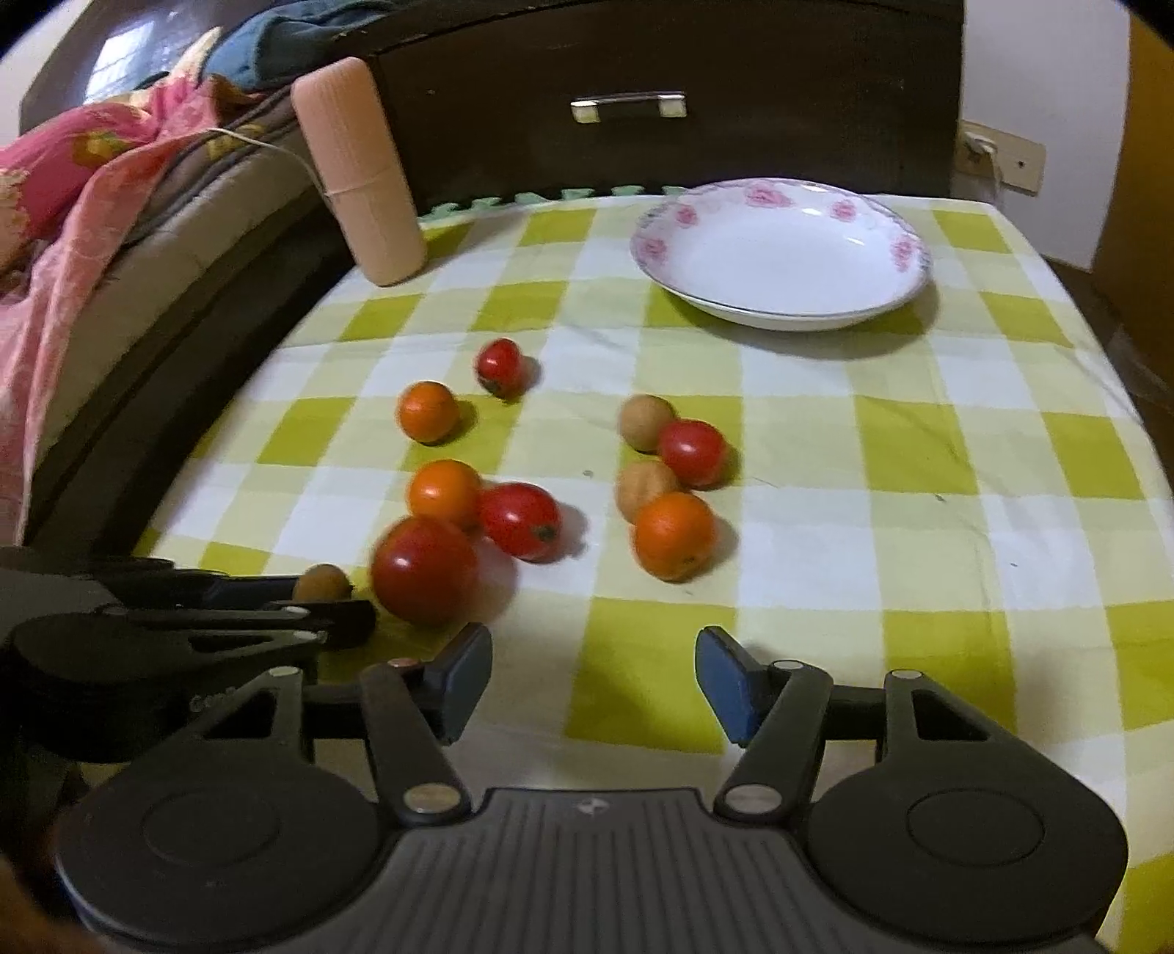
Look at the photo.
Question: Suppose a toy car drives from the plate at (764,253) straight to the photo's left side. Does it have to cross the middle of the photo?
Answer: Yes.

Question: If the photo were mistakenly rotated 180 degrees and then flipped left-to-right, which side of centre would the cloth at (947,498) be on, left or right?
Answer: Right.

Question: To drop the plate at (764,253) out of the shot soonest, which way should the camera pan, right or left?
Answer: Left.

